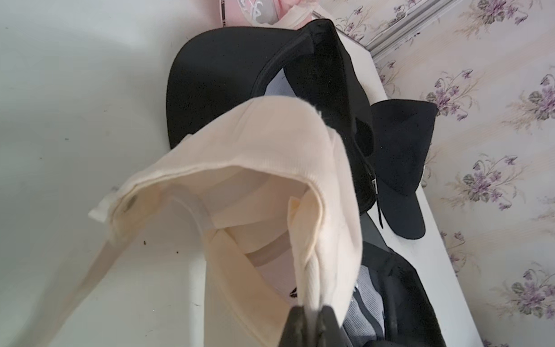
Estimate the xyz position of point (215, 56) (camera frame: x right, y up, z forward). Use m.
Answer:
(-0.054, 0.100, 0.275)

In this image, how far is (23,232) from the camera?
7.90 inches

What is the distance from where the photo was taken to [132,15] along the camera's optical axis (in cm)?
30.4

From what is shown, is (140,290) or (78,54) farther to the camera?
(78,54)

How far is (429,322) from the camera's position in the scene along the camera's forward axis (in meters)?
0.377

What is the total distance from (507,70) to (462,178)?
248 millimetres

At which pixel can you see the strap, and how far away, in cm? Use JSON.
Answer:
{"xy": [73, 290], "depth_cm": 20.7}

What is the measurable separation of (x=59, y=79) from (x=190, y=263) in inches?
6.40

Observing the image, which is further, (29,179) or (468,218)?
(468,218)

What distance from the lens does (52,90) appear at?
23.5 cm

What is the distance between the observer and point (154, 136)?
0.906 ft

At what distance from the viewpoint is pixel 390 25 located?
2.503 ft

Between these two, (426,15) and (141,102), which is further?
(426,15)

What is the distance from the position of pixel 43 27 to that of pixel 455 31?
786 millimetres

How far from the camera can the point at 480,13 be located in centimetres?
64.1

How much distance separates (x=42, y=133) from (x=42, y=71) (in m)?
0.047

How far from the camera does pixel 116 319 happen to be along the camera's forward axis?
0.708 ft

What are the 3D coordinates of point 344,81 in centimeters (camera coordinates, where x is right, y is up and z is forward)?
(7.6, 9.7, 32.9)
